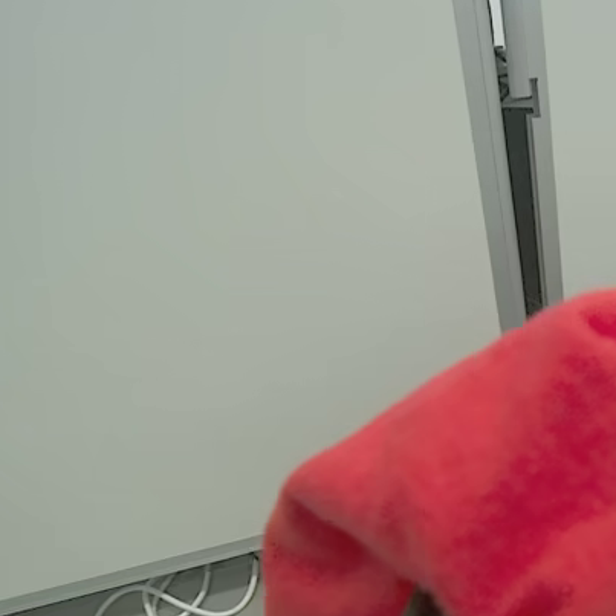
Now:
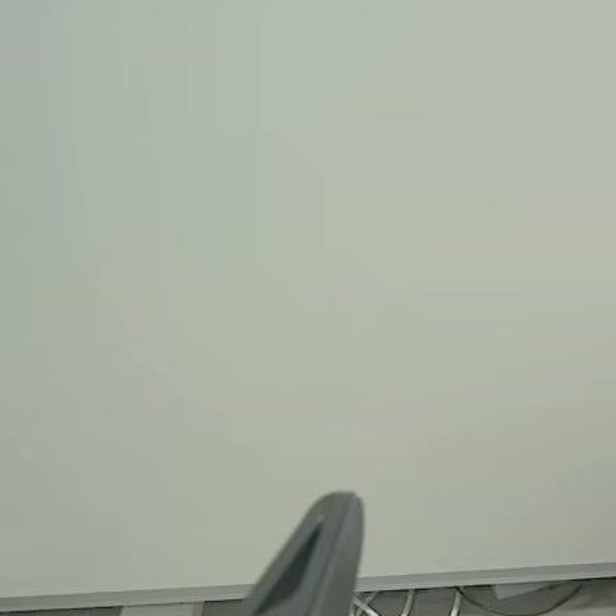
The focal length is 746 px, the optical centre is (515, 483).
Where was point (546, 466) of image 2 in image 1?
[311, 420]
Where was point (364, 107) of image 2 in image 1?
[32, 76]
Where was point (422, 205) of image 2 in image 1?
[119, 173]
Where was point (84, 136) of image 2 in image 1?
out of view
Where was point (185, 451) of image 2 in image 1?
out of view
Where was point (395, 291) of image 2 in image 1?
[110, 265]
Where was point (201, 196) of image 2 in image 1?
out of view
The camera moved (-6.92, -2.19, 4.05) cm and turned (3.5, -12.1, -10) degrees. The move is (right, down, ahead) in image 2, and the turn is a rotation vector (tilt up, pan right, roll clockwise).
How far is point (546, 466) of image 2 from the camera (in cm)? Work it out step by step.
Same point in image 1: (311, 420)
Lens distortion: small
Without the rotation = (311, 420) rotated by (-3.5, 12.1, 10) degrees = (483, 447)
Parallax in x = 483 - 546 = -63 px
Pixels from centre = 483 - 515 = -32 px
Depth = (focal length * move right - pixels from centre * move ahead) / parallax = (746 * (-6.92) - (-32) * 4.05) / (-63) = (-5162.32 - (-129.6)) / (-63) = -5032.72 / (-63) = 79.9 cm
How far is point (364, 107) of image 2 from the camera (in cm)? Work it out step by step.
Same point in image 1: (32, 76)
Lens distortion: too large to triangulate
Estimated depth ≈ 62.9 cm
